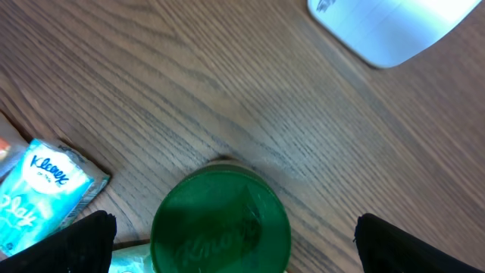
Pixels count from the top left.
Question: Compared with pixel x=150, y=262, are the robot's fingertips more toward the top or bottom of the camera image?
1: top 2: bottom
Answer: 1: top

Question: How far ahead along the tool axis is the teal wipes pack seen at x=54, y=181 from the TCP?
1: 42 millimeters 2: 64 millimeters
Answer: 2: 64 millimeters

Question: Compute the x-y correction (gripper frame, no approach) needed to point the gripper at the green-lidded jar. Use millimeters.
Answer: left by 9 millimeters; down by 16 millimeters

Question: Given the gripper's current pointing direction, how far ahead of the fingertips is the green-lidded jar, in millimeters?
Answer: 13 millimeters

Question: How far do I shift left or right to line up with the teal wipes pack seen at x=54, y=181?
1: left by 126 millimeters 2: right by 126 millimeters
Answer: 1: left by 126 millimeters

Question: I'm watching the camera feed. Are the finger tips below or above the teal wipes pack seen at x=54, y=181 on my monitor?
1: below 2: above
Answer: 1: below

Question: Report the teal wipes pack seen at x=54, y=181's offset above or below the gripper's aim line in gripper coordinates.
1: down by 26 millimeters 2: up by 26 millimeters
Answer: 1: down by 26 millimeters

